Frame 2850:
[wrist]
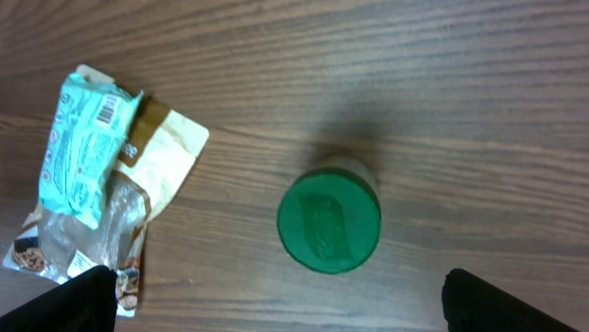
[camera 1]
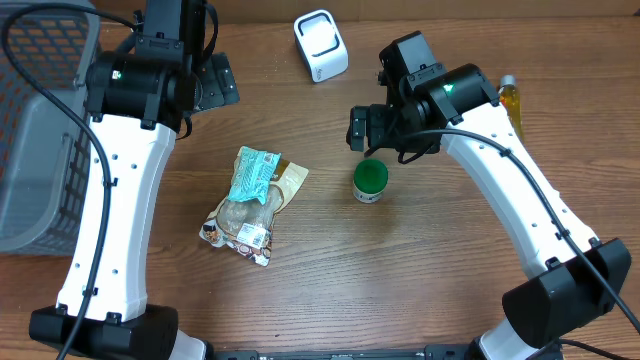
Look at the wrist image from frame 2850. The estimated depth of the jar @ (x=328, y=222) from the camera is 20.1 centimetres.
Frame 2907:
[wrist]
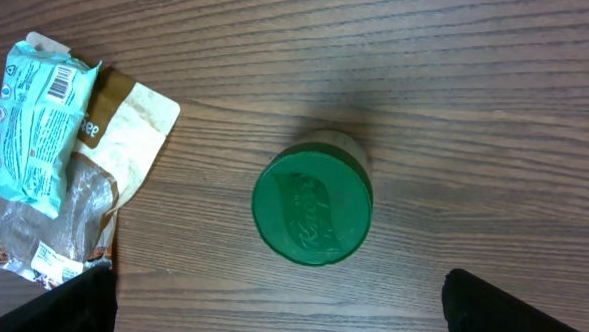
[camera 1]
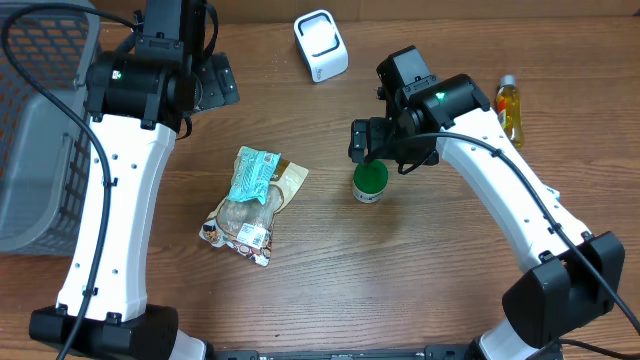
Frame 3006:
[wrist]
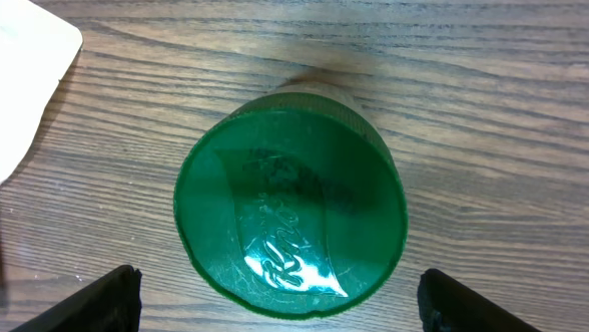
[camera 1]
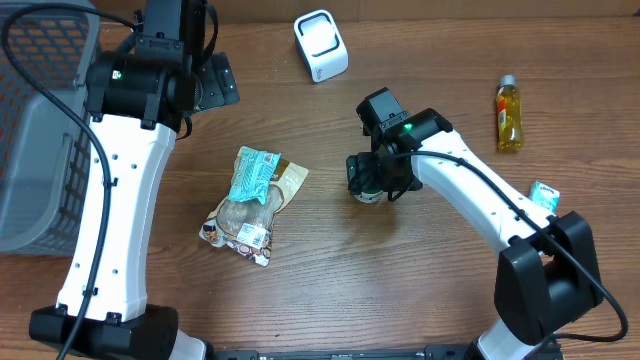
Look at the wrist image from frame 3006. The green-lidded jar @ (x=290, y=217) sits 8.7 centimetres from the camera.
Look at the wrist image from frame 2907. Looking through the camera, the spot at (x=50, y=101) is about 24.4 centimetres away.
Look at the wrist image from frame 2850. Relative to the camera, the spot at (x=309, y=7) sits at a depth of 26.4 centimetres.
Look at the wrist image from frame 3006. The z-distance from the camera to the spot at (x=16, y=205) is 20.2 centimetres.
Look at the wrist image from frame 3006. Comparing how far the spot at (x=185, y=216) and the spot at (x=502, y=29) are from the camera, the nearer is the spot at (x=185, y=216).
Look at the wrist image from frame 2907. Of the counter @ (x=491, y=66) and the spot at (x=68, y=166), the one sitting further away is the spot at (x=68, y=166).
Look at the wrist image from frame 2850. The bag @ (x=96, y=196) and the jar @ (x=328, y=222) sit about 20.9 centimetres from each other.
